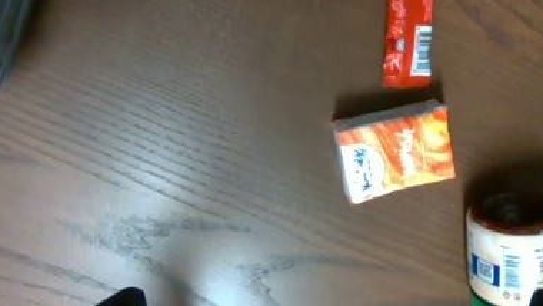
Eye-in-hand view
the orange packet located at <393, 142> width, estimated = 7.0 centimetres.
